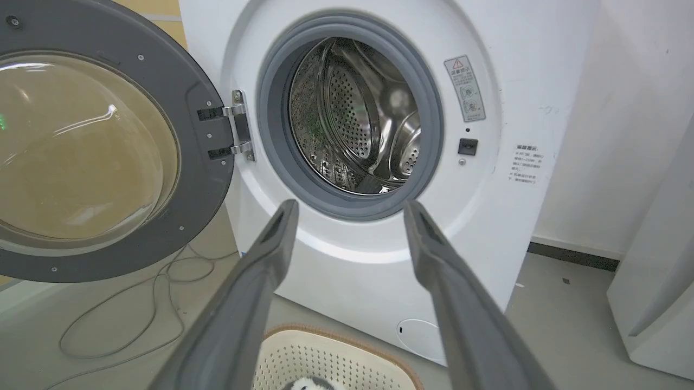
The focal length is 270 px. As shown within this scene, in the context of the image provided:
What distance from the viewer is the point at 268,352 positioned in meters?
0.47

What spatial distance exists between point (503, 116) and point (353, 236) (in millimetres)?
319

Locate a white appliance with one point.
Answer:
[661,281]

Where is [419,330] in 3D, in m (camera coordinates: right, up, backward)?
(0.142, -0.267, -0.515)

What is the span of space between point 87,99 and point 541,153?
0.60m

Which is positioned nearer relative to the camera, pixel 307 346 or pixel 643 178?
pixel 307 346

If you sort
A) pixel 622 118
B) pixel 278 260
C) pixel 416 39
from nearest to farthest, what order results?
1. pixel 278 260
2. pixel 416 39
3. pixel 622 118

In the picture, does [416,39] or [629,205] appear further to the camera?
[629,205]

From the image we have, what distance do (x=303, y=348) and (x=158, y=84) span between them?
51.8 cm

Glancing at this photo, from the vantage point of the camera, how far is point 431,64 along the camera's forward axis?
33.1 centimetres

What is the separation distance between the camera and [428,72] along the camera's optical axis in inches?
13.35

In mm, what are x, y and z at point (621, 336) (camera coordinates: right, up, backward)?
(615, -320, -561)

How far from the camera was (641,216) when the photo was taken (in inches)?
26.36

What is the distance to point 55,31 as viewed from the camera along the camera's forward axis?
32.6cm

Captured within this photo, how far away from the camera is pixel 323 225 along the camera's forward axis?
21.12 inches

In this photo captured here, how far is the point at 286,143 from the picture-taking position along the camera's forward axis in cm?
55.0

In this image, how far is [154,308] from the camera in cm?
71.7

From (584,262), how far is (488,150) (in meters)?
0.75
